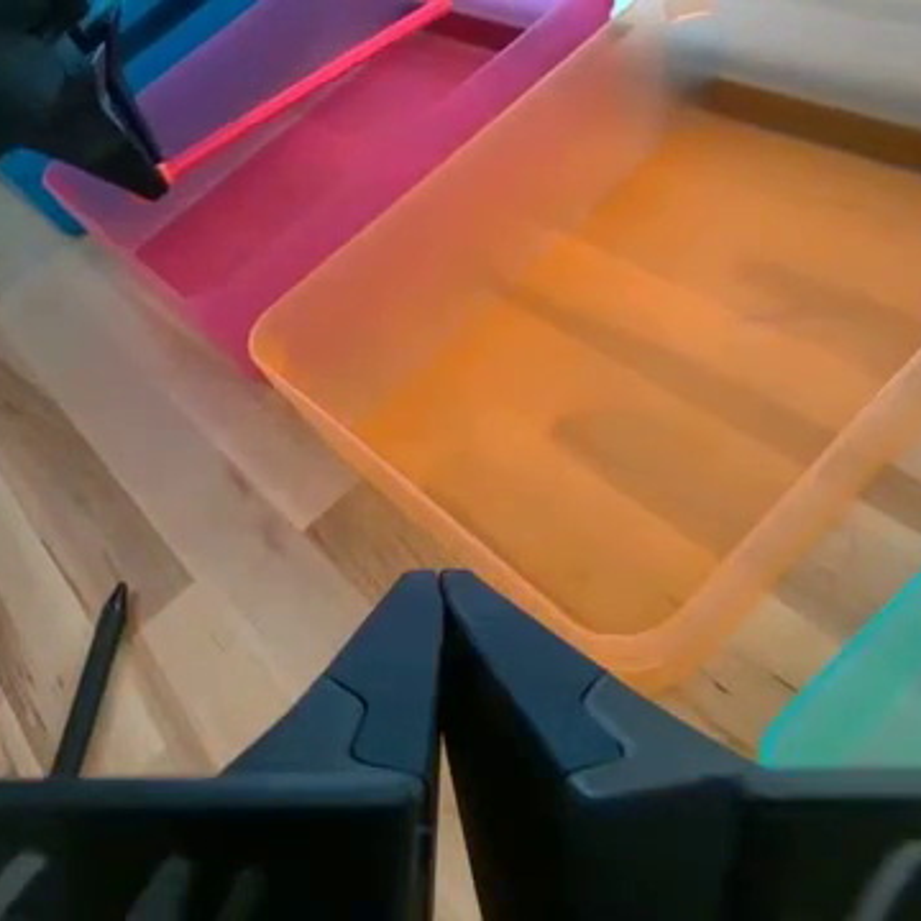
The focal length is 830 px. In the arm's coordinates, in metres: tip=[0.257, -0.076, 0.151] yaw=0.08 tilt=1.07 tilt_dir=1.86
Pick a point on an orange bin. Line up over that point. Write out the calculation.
Orange bin: pixel (735, 333)
Going straight down, the gripper lands at: (615, 871)
Offset right in the image ≈ 0.078 m
Offset up in the image ≈ 0.182 m
Image right, in the arm's axes = (cos(yaw), sin(yaw)) = (cos(0.08), sin(0.08)) = (0.997, 0.080)
Image up, in the arm's axes = (-sin(yaw), cos(yaw)) = (-0.080, 0.997)
Move = offset right × image right + offset up × image up = 0.078 × (0.997, 0.080) + 0.182 × (-0.080, 0.997) = (0.063, 0.188) m
New position = tip + move = (0.257, -0.076) + (0.063, 0.188) = (0.320, 0.112) m
Distance to move = √(0.063² + 0.188²) = 0.198 m
Lined up already (within 0.02 m)? 0.198 ≥ 0.02, so no
